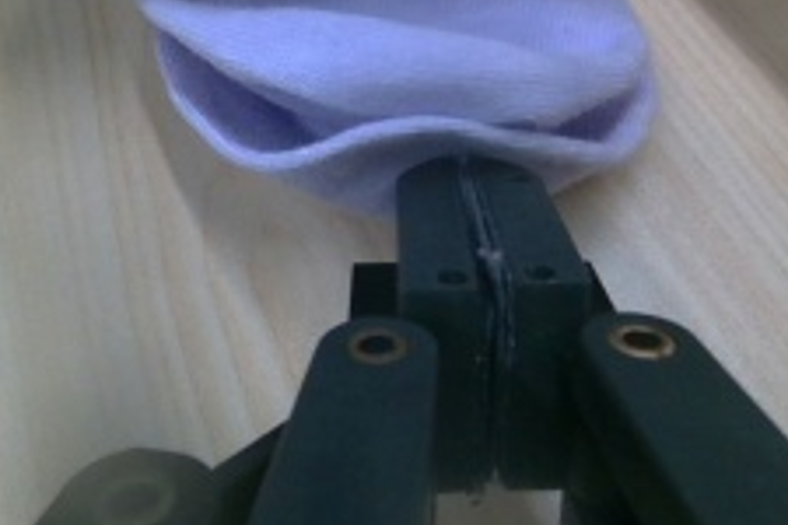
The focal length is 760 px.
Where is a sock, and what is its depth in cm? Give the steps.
Location: (397, 26)
Edge pixels: (167, 69), (633, 11)
Size in pixels = sqrt((633 - 167)**2 + (69 - 11)**2) = 470 px
Actual size ~ 6.2 cm
Depth = focal length * actual size / size in pixels = 760 * 6.2 / 470 = 10.0 cm
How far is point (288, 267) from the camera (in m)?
0.115
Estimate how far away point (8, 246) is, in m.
0.119
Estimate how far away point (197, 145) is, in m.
0.127
